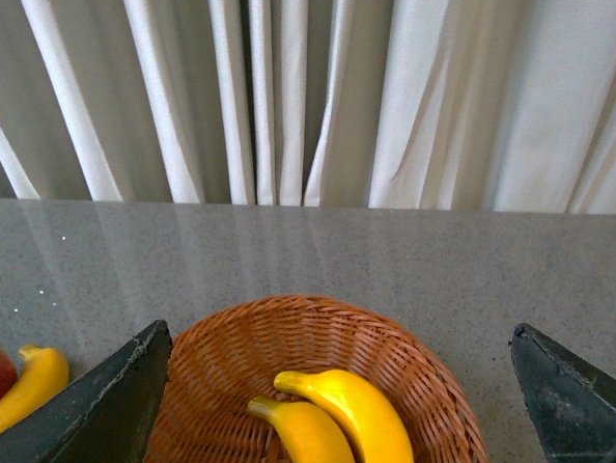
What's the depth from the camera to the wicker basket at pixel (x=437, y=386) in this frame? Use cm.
28.5 centimetres
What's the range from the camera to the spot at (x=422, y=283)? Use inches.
18.6 inches
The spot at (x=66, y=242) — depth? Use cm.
55.6 centimetres
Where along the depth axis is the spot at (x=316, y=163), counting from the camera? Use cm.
58.1 centimetres
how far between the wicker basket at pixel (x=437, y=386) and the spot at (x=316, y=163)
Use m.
0.367 metres
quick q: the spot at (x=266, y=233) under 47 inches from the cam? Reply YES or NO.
YES
